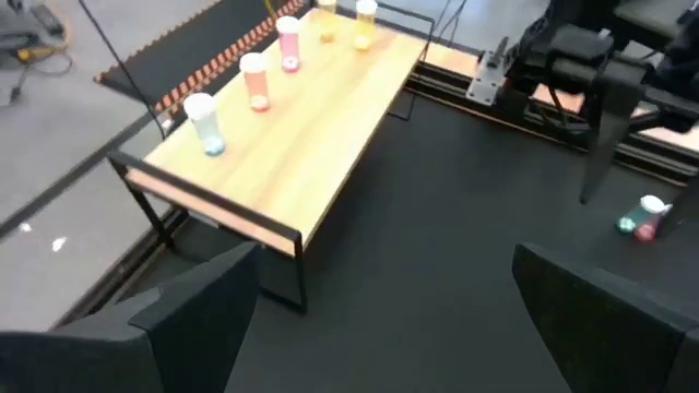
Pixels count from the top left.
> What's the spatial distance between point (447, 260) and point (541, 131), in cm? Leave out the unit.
33.6
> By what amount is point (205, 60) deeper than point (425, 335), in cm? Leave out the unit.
168.7
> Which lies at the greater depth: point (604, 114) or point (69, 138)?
point (69, 138)
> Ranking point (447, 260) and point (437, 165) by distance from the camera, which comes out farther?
point (437, 165)
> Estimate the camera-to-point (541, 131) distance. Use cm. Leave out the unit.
64.1
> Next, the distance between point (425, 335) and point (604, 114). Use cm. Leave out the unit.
30.3
